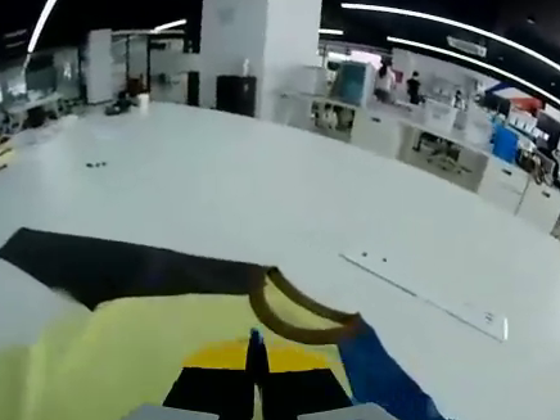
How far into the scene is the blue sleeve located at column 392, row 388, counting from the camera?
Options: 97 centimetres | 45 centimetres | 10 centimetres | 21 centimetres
21 centimetres

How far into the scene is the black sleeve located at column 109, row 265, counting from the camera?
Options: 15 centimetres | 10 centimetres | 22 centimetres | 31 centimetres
31 centimetres

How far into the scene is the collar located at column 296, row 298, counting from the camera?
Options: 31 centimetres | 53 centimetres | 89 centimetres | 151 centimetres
31 centimetres

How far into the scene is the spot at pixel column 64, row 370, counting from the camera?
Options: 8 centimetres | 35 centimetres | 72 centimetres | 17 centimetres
17 centimetres

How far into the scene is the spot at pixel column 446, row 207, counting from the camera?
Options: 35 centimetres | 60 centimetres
60 centimetres

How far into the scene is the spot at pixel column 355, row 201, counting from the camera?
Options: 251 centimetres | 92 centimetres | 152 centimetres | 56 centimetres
56 centimetres

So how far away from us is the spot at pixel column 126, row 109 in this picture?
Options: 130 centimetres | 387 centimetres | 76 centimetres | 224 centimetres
130 centimetres

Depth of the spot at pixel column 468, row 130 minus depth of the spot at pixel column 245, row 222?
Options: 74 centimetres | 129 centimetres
129 centimetres

